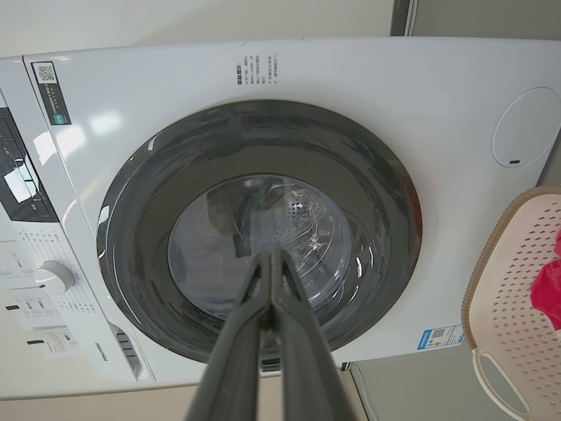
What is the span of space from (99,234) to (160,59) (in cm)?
24.5

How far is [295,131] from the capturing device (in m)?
0.369

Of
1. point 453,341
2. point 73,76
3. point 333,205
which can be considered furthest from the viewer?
point 453,341

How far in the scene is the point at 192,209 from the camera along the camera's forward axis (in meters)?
0.446

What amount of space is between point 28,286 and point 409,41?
759mm

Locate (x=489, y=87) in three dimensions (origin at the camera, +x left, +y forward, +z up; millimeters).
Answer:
(-287, 410, 168)

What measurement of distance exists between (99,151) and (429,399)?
1.115m

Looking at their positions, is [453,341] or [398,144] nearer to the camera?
[398,144]

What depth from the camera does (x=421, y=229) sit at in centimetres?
47.3

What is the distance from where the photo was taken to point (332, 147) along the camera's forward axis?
0.388 meters

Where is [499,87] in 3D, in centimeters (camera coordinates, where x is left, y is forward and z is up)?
(-30.2, 41.2, 16.9)

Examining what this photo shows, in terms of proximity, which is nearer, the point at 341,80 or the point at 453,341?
the point at 341,80

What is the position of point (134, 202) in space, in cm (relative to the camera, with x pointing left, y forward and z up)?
(19.9, 38.4, 1.1)

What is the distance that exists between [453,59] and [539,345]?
1.538 feet

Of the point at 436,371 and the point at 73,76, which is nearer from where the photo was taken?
the point at 73,76

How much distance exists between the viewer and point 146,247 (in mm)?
421

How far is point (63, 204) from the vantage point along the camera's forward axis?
0.408 meters

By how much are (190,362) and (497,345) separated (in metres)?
0.589

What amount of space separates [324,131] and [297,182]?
3.97 inches

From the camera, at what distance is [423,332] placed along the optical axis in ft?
2.113

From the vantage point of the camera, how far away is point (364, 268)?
0.497m

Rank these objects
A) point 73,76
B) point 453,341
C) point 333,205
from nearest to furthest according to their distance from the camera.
point 73,76, point 333,205, point 453,341

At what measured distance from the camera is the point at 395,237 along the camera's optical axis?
0.465 meters
